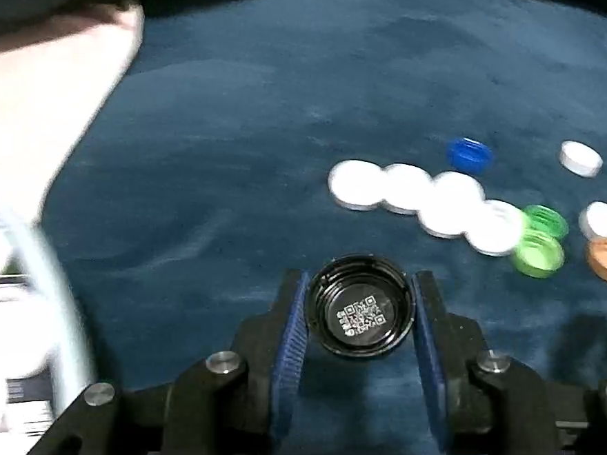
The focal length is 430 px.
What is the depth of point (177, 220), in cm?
24.4
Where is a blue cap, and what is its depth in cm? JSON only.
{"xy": [468, 156], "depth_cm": 29.7}
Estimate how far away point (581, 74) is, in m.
0.45
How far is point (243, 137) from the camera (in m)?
0.31
